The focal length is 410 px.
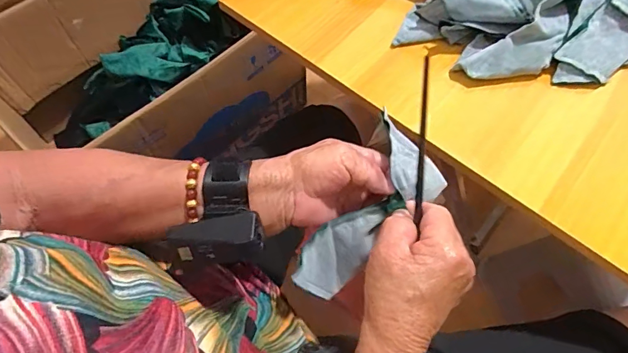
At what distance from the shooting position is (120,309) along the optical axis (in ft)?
0.841

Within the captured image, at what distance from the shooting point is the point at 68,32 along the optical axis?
78.2cm

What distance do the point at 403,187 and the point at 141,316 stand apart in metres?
0.211

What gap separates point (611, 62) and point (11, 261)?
0.557m

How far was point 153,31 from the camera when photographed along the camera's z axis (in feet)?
2.880

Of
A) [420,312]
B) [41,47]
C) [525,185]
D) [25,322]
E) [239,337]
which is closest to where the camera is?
[25,322]

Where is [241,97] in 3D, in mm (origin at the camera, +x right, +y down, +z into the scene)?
(-138, -151, 783)

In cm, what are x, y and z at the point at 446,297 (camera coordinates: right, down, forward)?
(9.0, 8.2, 28.0)

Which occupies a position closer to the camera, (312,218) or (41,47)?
(312,218)

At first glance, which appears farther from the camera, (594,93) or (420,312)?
(594,93)

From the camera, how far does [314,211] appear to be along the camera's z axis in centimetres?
34.0

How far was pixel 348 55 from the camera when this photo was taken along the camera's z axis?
0.474 m

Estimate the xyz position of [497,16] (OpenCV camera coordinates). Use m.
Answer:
(0.198, -0.173, 0.444)

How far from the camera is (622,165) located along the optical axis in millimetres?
411

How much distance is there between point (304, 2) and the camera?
1.675 ft

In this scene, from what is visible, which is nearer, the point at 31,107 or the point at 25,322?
the point at 25,322

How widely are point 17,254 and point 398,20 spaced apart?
0.441 metres

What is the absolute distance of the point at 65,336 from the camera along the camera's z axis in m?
0.211

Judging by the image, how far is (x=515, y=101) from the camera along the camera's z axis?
44.9 centimetres

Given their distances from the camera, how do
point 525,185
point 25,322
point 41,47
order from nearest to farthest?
point 25,322
point 525,185
point 41,47

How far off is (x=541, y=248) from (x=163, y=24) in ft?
2.797

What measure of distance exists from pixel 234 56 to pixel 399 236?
0.513 meters

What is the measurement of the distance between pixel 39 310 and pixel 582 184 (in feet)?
1.474
